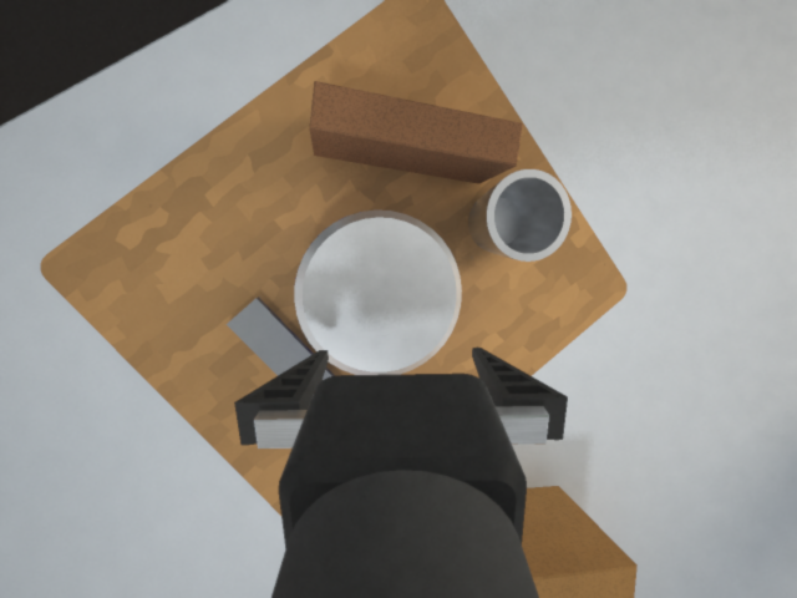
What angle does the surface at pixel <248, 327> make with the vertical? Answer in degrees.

90

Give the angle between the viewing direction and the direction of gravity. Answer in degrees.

11

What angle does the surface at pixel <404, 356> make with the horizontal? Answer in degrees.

0

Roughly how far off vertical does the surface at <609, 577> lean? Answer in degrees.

89

